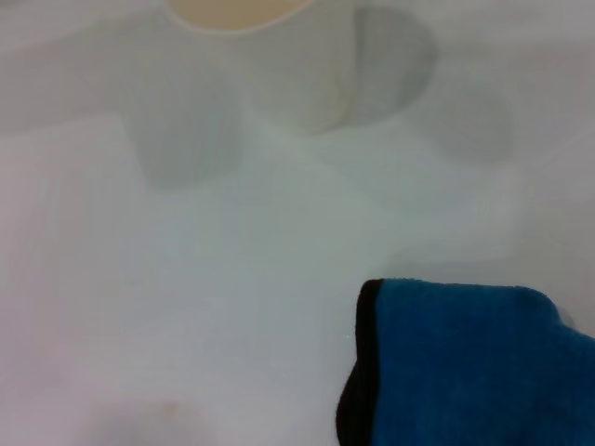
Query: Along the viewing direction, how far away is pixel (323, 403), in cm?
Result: 22.5 centimeters
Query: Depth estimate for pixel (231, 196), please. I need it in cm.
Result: 27.5 centimeters
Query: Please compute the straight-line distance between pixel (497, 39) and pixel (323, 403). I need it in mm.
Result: 187 millimeters
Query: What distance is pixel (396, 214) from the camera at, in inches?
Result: 9.8 inches
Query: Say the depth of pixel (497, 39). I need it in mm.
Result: 272 millimeters
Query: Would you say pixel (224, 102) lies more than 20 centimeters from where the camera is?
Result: yes
